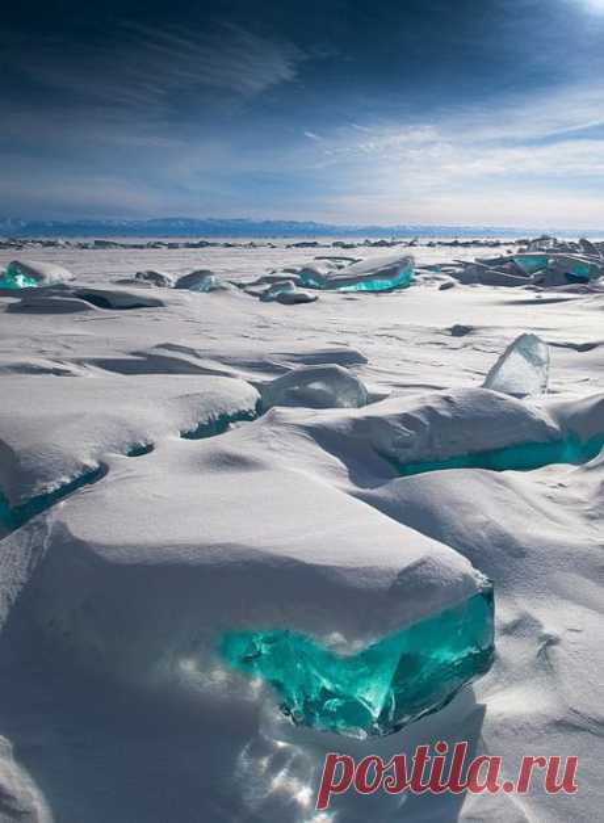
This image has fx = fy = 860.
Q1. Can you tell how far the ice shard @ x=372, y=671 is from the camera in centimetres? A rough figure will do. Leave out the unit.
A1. 255

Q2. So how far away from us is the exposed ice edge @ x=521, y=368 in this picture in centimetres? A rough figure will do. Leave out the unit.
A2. 496

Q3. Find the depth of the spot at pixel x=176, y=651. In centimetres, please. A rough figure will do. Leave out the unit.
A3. 261

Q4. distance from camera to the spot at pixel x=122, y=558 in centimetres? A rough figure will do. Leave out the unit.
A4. 274

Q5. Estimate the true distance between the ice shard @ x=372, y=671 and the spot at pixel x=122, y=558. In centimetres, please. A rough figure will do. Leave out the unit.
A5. 86

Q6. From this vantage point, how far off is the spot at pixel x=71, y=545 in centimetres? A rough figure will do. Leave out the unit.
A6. 284

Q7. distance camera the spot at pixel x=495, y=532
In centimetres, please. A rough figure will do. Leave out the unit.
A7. 322

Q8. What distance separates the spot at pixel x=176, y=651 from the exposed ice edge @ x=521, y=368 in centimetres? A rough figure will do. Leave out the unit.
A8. 304

